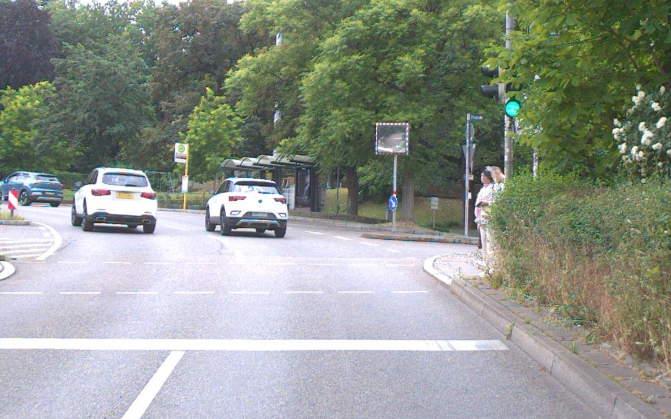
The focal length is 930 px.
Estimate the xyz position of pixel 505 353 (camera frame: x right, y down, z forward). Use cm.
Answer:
(145, 118, 802)

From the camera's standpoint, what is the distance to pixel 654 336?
6576mm

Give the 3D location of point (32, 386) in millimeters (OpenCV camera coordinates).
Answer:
(-2142, 1192, 6655)

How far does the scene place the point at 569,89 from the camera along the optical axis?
10.3 meters

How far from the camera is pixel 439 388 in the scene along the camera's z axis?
22.2ft

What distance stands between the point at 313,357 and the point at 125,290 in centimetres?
481

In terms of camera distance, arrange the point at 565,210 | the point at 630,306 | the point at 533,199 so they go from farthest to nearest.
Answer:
the point at 533,199, the point at 565,210, the point at 630,306

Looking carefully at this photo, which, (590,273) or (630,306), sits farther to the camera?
(590,273)

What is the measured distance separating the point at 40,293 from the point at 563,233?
249 inches

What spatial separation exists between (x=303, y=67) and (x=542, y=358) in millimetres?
31024

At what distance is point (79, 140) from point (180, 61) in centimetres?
1237

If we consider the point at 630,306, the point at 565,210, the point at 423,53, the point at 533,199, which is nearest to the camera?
the point at 630,306

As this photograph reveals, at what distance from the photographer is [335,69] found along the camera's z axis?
1291 inches

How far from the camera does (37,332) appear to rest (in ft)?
28.6

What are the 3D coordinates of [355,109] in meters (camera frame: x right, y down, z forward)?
(0.72, -3.42, 33.42)

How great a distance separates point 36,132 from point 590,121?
5785cm

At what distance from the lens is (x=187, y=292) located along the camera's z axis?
38.8ft

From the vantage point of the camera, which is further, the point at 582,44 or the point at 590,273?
the point at 582,44

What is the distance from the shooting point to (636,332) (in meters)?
6.75

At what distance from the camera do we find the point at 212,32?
6706 cm

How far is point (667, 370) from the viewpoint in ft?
20.8

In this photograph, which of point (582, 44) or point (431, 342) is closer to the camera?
point (431, 342)

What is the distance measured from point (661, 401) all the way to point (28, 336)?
222 inches
